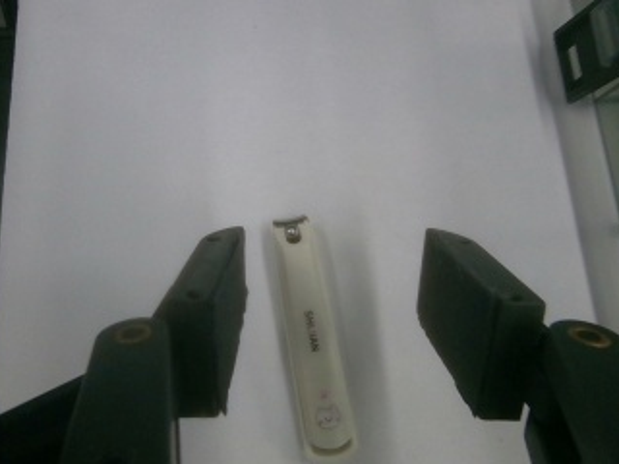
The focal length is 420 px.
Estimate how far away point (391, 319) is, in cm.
13.3
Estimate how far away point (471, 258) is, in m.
0.082
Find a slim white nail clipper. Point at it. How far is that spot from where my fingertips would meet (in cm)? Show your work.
Where the fingertips would meet: at (328, 256), depth ≈ 11.2 cm
Slim white nail clipper: at (325, 414), depth ≈ 11.8 cm
Ahead = object depth - fingertip depth = 11.8 - 11.2 = 0.6 cm
Right of the fingertips ≈ 0.0 cm
Down from the fingertips ≈ 4.5 cm
Straight-line distance = √(ahead² + right² + down²) = √(0.6² + 0.0² + 4.5²) = 4.5 cm
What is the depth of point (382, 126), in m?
0.147
